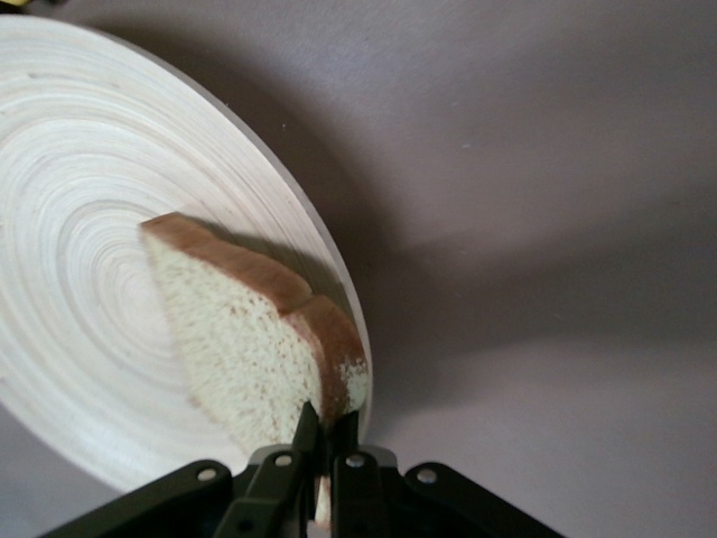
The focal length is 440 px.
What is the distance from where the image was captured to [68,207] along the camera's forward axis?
23.9cm

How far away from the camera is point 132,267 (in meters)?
0.250

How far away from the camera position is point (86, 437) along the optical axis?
316mm

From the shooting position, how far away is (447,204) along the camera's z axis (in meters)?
0.187

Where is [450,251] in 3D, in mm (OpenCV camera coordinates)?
(40, -9, 196)

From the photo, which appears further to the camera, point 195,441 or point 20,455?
point 20,455

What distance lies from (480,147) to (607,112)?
0.150 feet

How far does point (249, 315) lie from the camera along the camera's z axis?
0.167 metres

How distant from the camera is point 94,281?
0.264 metres

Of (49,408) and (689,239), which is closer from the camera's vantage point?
(689,239)

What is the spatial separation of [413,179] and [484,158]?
30mm

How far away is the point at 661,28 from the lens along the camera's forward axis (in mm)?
141

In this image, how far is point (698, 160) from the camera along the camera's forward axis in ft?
0.500

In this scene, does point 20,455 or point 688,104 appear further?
point 20,455

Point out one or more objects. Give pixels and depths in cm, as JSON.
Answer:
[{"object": "round wooden plate", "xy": [78, 146], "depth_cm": 21.2}]

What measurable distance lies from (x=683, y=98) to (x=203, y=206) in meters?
0.194

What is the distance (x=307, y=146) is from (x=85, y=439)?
0.924ft

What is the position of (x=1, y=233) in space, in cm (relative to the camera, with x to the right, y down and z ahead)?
(-21.7, -2.2, 25.9)
